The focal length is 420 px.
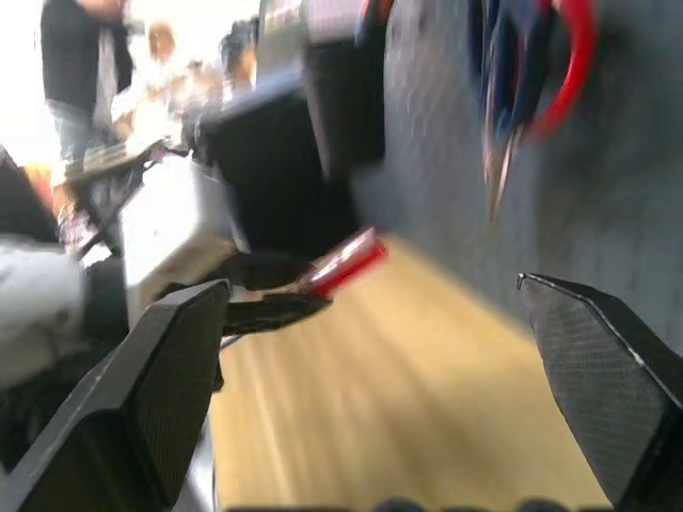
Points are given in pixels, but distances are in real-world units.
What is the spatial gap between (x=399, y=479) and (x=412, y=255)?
12.19 inches

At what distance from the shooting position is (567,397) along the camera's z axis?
3.37 inches

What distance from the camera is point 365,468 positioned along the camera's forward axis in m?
0.306

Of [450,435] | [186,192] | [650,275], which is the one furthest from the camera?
[450,435]

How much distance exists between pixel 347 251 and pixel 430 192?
8.41 inches

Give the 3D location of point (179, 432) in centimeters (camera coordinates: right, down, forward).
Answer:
(-2.8, 3.1, 7.4)

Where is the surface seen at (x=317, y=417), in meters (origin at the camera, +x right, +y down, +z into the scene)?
(-0.016, 0.140, 0.363)

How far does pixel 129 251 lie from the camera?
0.193 metres

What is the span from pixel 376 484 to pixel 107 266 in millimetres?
227

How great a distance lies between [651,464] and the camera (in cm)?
6.3

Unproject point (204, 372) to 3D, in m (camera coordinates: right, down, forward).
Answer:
(-0.028, 0.025, 0.088)

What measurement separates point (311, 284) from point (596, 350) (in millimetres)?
196

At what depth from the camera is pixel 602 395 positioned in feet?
0.242

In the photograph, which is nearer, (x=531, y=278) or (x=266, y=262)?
(x=531, y=278)

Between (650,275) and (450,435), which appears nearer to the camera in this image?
(650,275)

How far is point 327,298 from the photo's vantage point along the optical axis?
26.6 centimetres

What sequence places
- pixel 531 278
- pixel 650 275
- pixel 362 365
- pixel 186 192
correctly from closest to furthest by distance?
pixel 531 278
pixel 186 192
pixel 650 275
pixel 362 365

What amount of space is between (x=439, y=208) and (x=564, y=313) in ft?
1.185

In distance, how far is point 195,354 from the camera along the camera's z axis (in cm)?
8.4

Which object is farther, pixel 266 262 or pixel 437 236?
pixel 437 236

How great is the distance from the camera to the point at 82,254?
0.211 meters

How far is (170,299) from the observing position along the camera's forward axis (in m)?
0.087

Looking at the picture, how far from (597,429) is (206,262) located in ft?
0.488
